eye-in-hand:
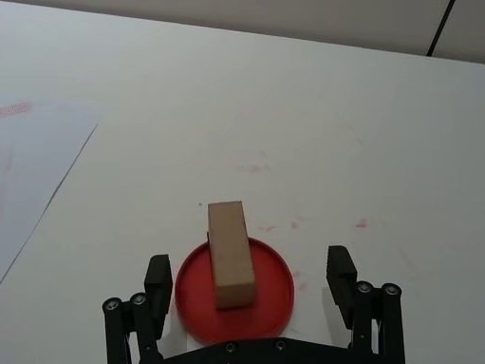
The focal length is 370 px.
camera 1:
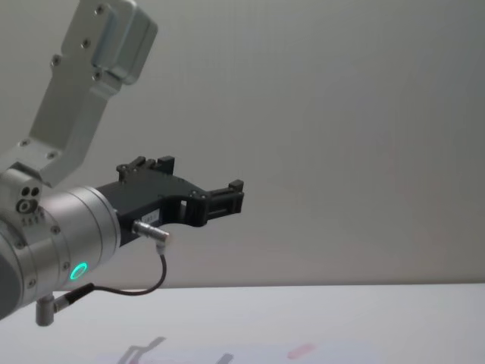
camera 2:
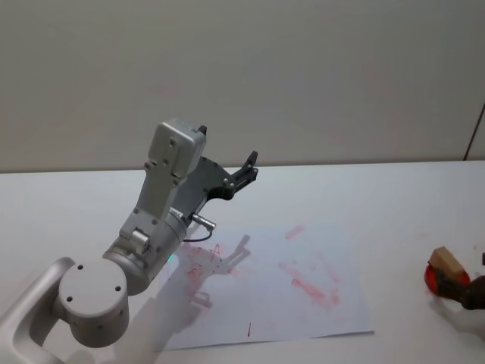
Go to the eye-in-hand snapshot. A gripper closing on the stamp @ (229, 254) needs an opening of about 0.019m.
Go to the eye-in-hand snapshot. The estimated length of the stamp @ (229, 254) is 0.055m.
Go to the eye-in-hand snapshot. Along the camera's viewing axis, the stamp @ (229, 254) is 0.185m out.
